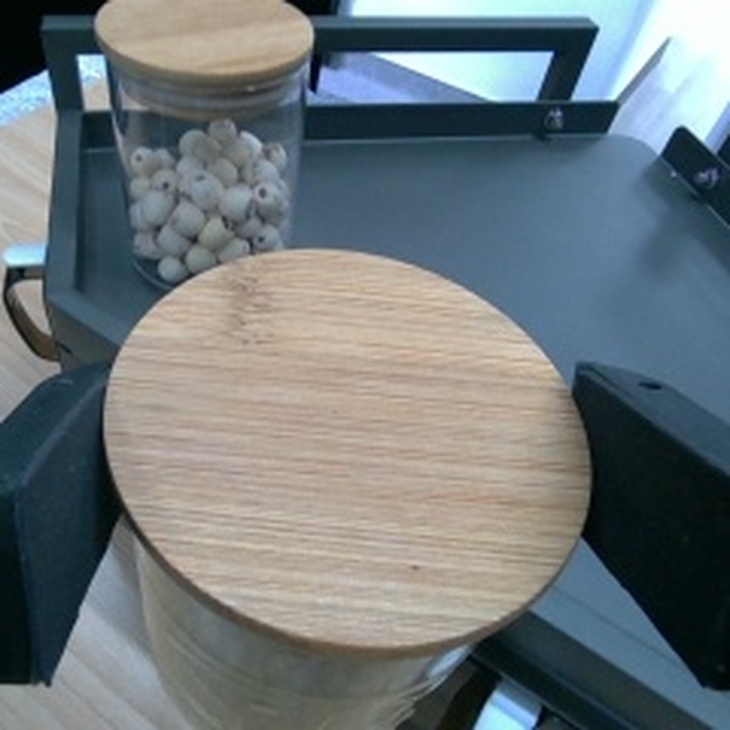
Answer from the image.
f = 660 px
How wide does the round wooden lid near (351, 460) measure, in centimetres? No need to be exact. About 6 cm
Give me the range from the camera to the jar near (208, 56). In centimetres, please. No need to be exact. About 19 cm
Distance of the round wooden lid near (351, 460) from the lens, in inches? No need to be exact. About 3 in
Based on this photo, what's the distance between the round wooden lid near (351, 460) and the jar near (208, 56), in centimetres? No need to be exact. About 15 cm
